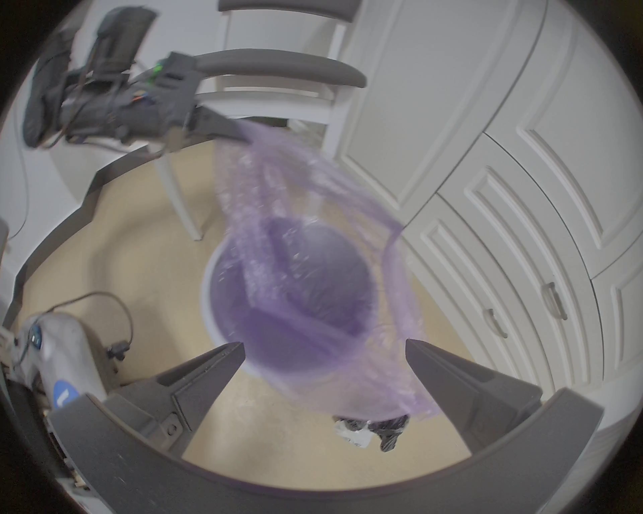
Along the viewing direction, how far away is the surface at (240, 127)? Looks like 14.3cm.
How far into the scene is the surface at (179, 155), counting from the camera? Close to 65.4cm.
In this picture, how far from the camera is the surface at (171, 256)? Depth: 41.4cm.
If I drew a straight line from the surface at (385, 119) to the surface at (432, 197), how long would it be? About 25.8cm.
